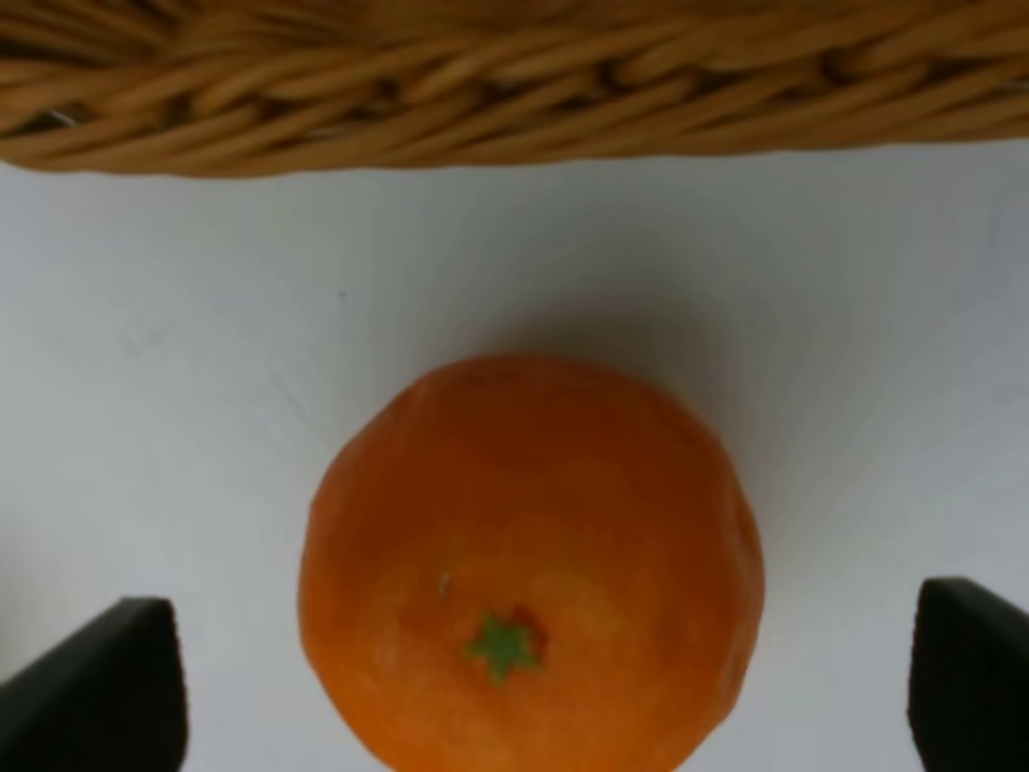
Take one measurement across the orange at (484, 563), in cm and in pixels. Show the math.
Real size ≈ 7.3 cm
Edges: (301, 563), (761, 563)
Size in pixels = 761 − 301 = 460 px
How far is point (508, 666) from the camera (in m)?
0.139
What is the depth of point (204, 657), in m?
0.201
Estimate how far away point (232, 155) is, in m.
0.113
